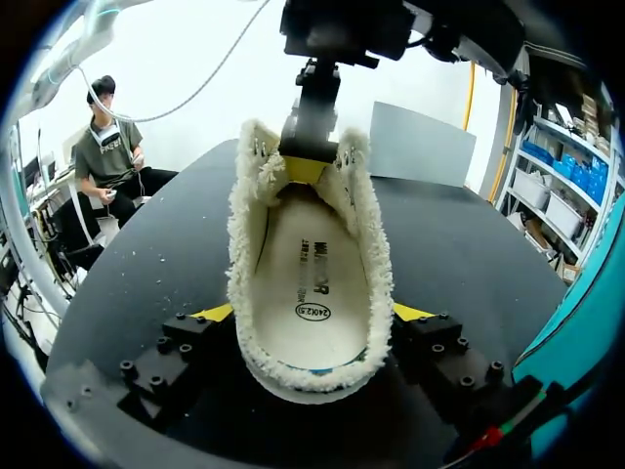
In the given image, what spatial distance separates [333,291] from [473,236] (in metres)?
0.240

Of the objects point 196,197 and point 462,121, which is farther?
point 462,121

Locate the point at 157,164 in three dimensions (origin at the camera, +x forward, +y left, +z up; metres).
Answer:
(1.311, 1.338, 0.582)

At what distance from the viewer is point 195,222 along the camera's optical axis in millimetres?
195

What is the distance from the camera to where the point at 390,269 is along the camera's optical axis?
0.089m

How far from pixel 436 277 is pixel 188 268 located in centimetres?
21.0

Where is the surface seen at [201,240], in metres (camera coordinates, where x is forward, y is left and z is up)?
(0.171, 0.105, -0.008)

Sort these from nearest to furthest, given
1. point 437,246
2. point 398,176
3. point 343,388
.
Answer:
point 343,388 → point 437,246 → point 398,176

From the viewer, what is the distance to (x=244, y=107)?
1.218 metres

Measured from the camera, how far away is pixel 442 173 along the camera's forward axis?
1.247ft

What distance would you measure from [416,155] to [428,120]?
7.8 centimetres

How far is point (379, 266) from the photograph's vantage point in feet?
0.294

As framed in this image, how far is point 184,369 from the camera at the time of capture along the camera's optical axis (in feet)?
0.154

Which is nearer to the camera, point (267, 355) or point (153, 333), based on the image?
point (267, 355)

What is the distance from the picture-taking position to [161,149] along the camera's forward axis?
1.250m

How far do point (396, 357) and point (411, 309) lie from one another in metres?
0.026

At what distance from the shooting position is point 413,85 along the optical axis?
1.155 metres

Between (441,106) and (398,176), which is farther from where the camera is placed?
(441,106)

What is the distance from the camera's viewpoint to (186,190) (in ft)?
0.865

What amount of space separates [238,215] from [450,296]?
16.8 cm

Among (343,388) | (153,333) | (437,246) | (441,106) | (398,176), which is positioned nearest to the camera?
(343,388)

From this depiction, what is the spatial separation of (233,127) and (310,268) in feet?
5.026

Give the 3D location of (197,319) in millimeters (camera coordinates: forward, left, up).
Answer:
(73, 50, -38)
